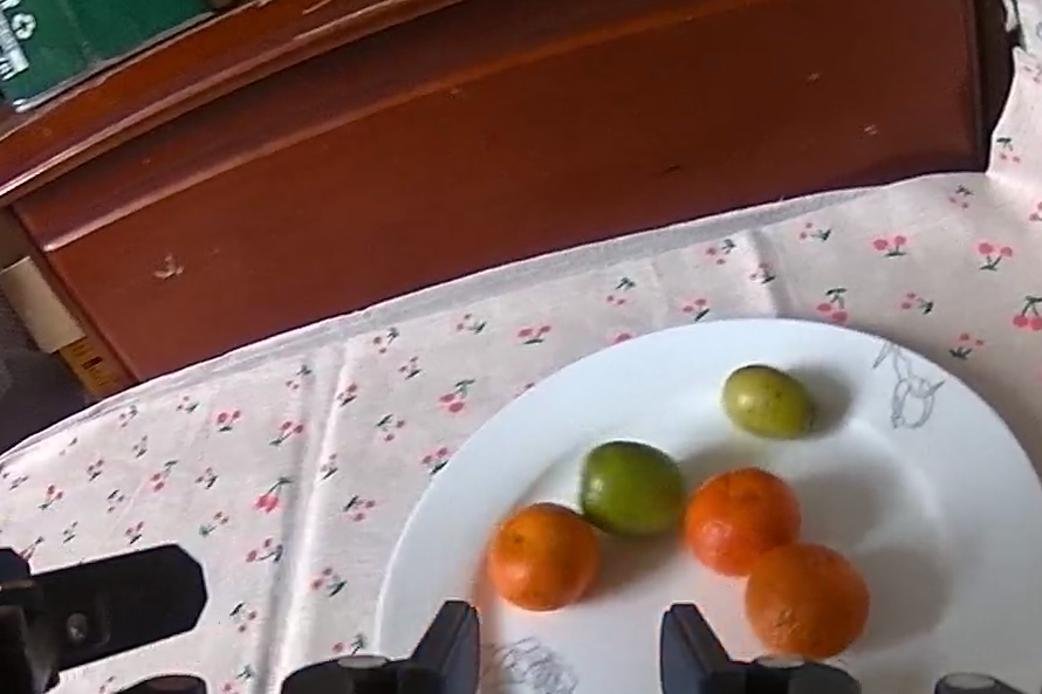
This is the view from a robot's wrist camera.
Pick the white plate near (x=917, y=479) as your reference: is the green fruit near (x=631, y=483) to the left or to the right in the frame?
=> left
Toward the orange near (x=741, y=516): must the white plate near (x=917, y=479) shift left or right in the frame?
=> left
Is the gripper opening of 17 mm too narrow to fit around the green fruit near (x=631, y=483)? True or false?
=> true
